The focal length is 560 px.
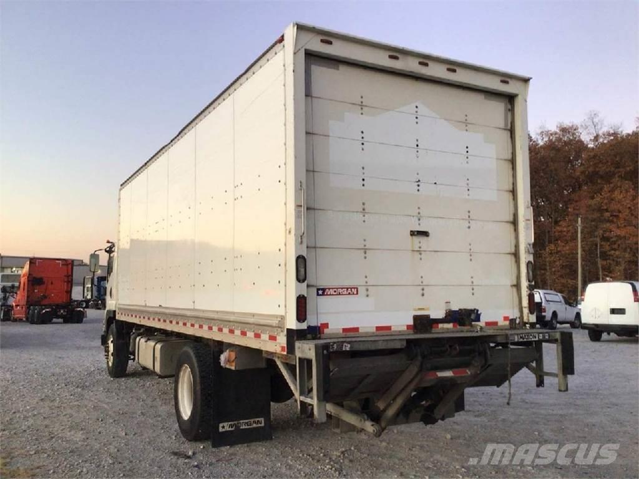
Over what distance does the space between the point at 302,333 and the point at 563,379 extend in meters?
2.71

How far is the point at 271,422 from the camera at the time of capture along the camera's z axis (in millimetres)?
7008

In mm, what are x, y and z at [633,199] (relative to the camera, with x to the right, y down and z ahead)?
(21077, -2658, 37375)

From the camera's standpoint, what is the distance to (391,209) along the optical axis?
5.21 meters

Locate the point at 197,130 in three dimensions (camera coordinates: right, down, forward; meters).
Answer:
(-1.57, -1.40, 7.17)

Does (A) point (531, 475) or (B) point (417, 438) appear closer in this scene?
(A) point (531, 475)

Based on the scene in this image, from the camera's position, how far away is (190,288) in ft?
23.3

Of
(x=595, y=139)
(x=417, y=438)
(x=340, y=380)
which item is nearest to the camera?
(x=340, y=380)

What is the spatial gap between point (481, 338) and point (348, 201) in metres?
1.81

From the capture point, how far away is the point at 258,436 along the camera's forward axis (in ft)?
20.0

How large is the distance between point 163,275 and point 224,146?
113 inches

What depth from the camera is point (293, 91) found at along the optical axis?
4.70m

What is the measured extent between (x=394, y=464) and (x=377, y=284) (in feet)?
5.95

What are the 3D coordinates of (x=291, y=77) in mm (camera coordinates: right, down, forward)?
(-241, -1374, 4727)

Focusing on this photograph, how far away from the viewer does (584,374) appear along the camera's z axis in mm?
10875

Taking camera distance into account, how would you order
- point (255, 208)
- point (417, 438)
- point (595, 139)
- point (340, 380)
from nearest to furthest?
point (340, 380), point (255, 208), point (417, 438), point (595, 139)

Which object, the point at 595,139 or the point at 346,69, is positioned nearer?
the point at 346,69

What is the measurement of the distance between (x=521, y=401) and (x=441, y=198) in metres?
4.29

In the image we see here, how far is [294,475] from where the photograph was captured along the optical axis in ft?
16.7

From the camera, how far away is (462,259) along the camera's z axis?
18.4ft

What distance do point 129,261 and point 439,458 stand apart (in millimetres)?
7121

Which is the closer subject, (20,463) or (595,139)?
(20,463)

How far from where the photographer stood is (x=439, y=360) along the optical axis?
4.95 metres
